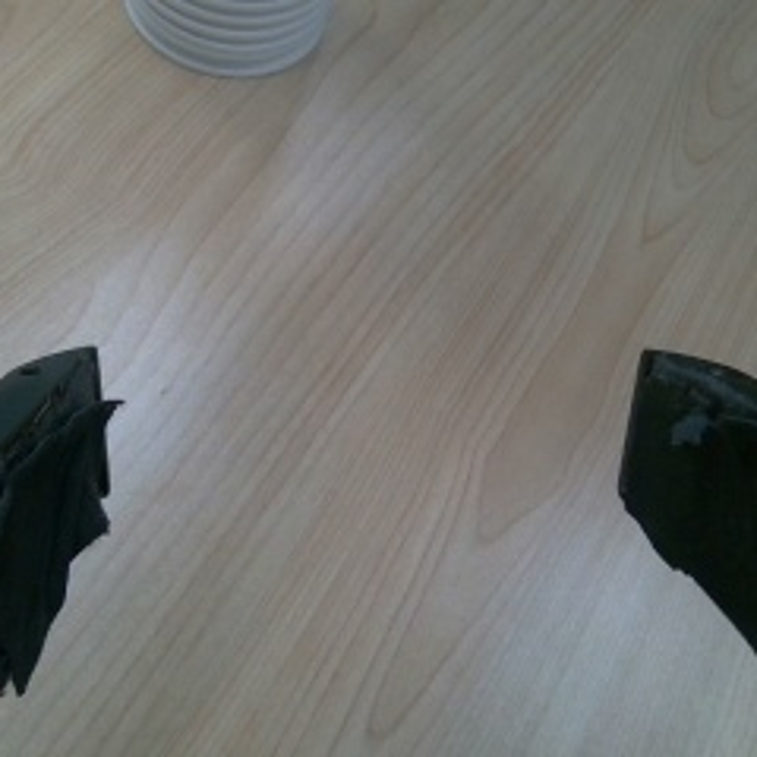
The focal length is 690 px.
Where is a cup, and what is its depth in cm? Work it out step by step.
Position in the image: (228, 39)
Edges: (146, 37), (320, 37)
Apparent span = 320 - 146 = 174 px
Physical span ≈ 6.0 cm
Distance from the camera = focal length · physical span / apparent span = 690 · 6.0 / 174 = 23.8 cm
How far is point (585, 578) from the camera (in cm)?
19.1
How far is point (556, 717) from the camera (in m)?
0.176
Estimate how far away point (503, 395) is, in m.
0.207
